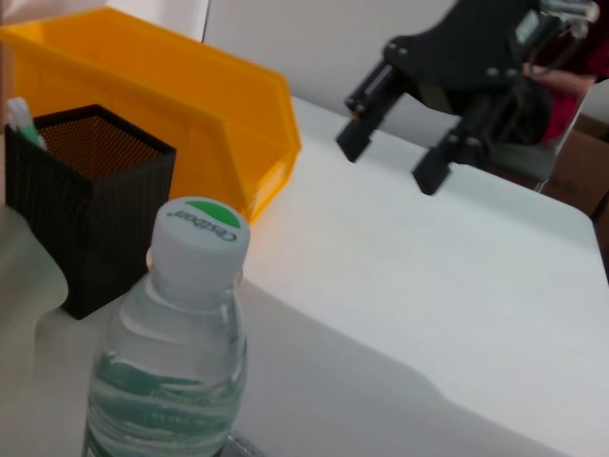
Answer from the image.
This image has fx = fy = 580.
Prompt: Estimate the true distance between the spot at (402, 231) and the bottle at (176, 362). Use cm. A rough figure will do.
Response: 43

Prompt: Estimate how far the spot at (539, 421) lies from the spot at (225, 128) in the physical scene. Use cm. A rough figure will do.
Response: 31

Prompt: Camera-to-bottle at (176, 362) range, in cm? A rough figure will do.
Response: 20

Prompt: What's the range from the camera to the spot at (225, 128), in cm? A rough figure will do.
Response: 41

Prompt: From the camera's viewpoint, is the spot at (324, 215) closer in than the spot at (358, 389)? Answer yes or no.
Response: No

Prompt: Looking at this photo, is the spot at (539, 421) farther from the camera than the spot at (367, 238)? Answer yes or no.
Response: No

